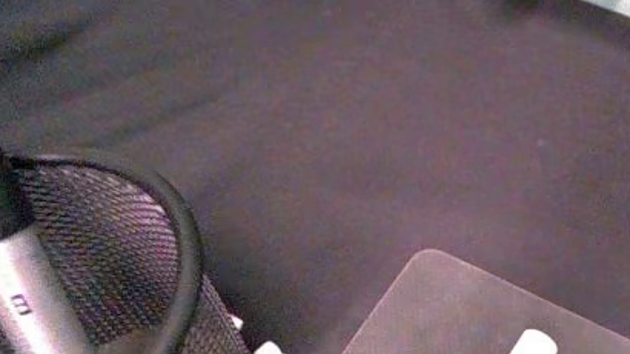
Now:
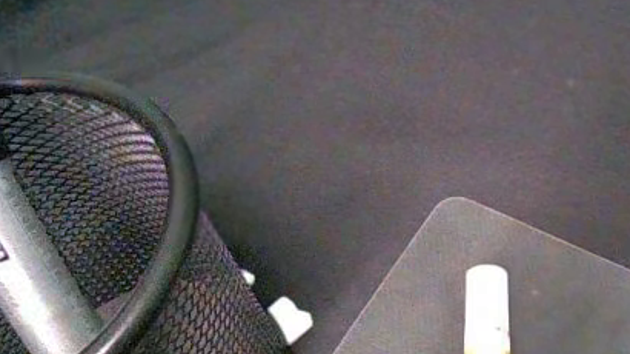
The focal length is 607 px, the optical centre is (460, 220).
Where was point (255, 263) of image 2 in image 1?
[243, 309]
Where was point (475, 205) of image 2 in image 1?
[448, 257]
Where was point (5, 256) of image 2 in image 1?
[27, 310]
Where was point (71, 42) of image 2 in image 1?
[74, 93]
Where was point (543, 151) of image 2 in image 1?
[512, 207]
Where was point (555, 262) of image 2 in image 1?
[520, 312]
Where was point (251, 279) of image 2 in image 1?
[239, 324]
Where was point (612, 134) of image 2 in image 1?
[576, 192]
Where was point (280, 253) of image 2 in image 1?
[267, 299]
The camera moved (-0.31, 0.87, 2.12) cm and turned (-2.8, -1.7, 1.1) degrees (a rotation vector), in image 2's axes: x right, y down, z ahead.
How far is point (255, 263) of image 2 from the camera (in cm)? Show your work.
Match in image 1: (243, 309)
Lens distortion: small
Corrected for the turn = (243, 309) rotated by (2.8, 1.7, -1.1) degrees = (266, 282)
Parallax in y = 282 - 263 = 19 px
Pixels from centre = 282 - 220 = 62 px
Depth = (focal length * move down - pixels from centre * move ahead) / parallax = (607 * 0.87 - 62 * 2.12) / 19 = (528.09 - 131.44) / 19 = 396.65 / 19 = 20.9 cm
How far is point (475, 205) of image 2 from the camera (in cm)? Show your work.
Match in image 1: (448, 257)
Lens distortion: small
Corrected for the turn = (448, 257) rotated by (2.8, 1.7, -1.1) degrees = (466, 227)
Parallax in y = 227 - 205 = 22 px
Pixels from centre = 227 - 220 = 7 px
Depth = (focal length * move down - pixels from centre * move ahead) / parallax = (607 * 0.87 - 7 * 2.12) / 22 = (528.09 - 14.84) / 22 = 513.25 / 22 = 23.3 cm
